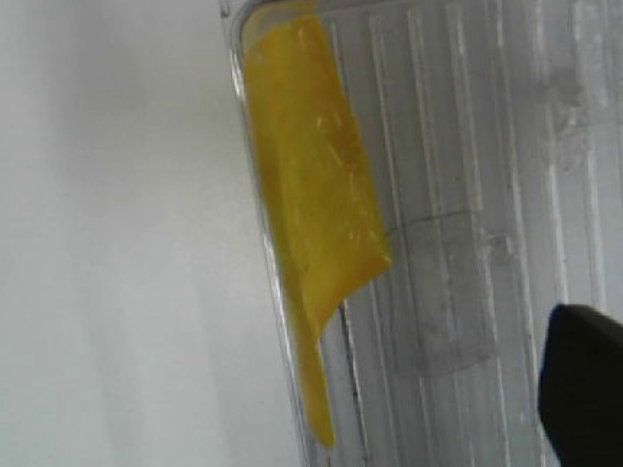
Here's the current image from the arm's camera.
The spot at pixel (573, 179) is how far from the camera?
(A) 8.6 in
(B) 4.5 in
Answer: (A) 8.6 in
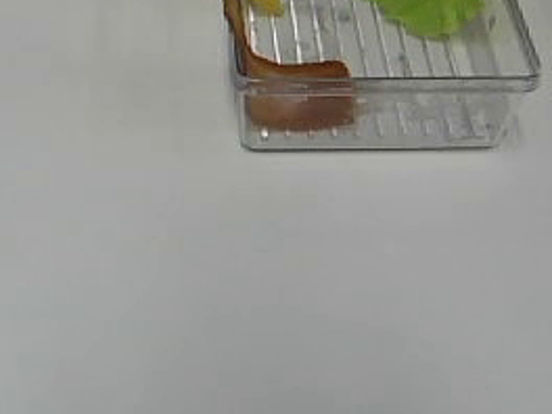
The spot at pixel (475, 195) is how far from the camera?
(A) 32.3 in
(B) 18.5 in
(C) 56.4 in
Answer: (B) 18.5 in
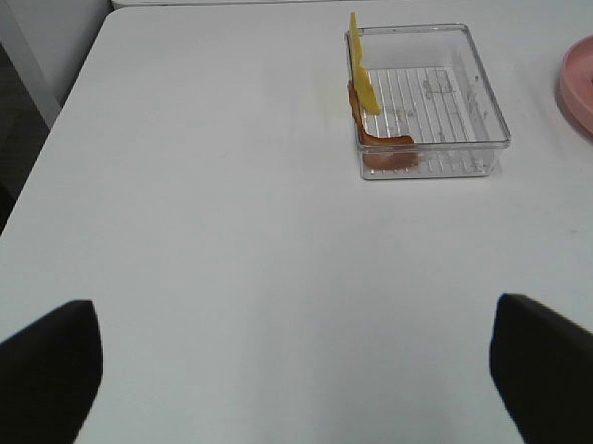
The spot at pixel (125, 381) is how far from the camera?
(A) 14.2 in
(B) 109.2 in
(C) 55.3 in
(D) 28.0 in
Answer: (A) 14.2 in
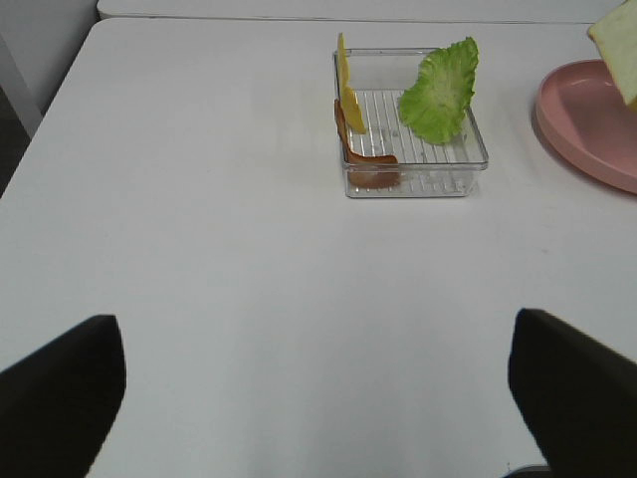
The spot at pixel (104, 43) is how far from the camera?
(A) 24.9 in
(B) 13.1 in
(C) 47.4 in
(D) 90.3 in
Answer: (A) 24.9 in
